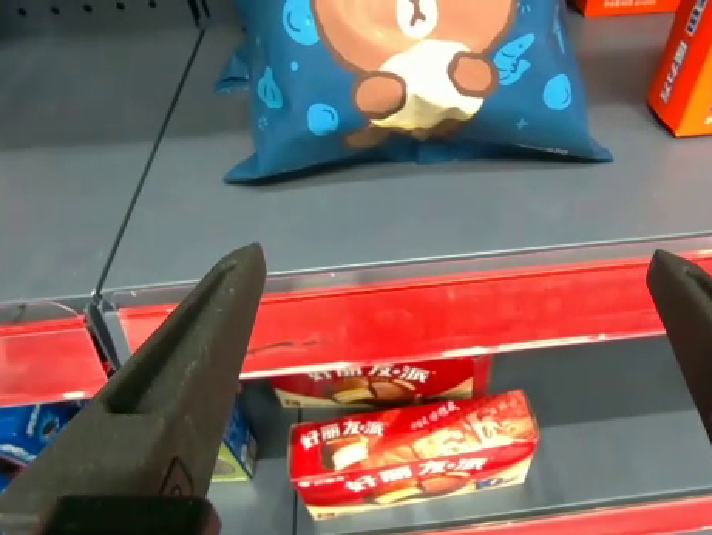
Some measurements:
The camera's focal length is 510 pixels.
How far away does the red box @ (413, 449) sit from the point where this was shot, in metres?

Maybe 0.472 m.

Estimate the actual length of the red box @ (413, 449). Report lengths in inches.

Looks like 9.2 in.

